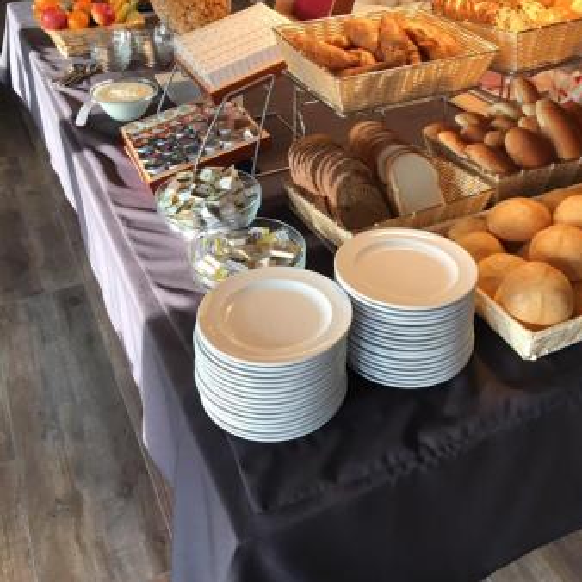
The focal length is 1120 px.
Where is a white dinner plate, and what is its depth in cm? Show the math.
Position in the image: (274, 315)
Endpoints: (198, 321), (350, 310)
Size in the image = √((350 - 198)² + (321 - 310)²) = 152 px
True size ≈ 20.9 cm
Distance = focal length · true size / size in the image = 1120 · 20.9 / 152 = 154.0 cm
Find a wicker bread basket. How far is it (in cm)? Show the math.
Position in the image: (388, 78)
Endpoints: (288, 69), (488, 68)
Size in the image = √((488 - 288)² + (69 - 68)²) = 200 px
True size ≈ 35.1 cm
Distance = focal length · true size / size in the image = 1120 · 35.1 / 200 = 196.6 cm
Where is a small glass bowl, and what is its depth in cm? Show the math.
Position in the image: (238, 266)
Endpoints: (191, 262), (303, 238)
Size in the image = √((303 - 191)² + (262 - 238)²) = 115 px
True size ≈ 18.0 cm
Distance = focal length · true size / size in the image = 1120 · 18.0 / 115 = 175.3 cm
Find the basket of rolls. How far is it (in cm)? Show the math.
Position in the image: (383, 57)
Endpoints: (283, 57), (493, 57)
Size in the image = 493 - 283 = 210 px
True size ≈ 37.5 cm
Distance = focal length · true size / size in the image = 1120 · 37.5 / 210 = 200.0 cm
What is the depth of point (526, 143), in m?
1.889
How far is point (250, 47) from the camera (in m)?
2.157
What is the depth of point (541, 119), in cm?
193.2
